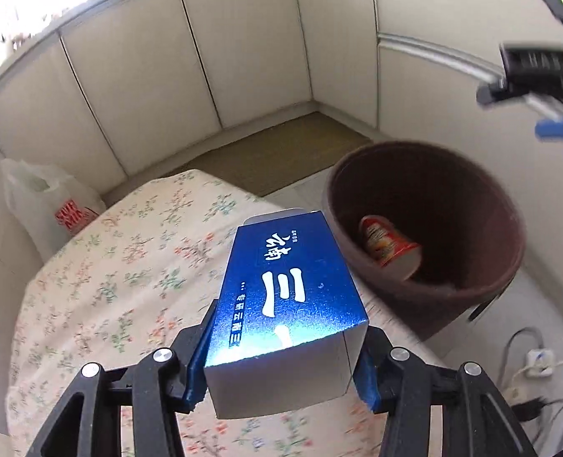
Of the brown trash bin seen at (454,295) and the blue carton seen at (283,292), the camera is closer to the blue carton.
Looking at pixel (100,134) and pixel (466,343), the one further back is pixel (100,134).
The distance from the camera to the floral-cloth table seen at (120,283) is 0.29 m.
The range from the camera to pixel (123,253) is 0.33 m.
Seen from the camera, pixel (92,231) lies at a depth of 0.38 m.
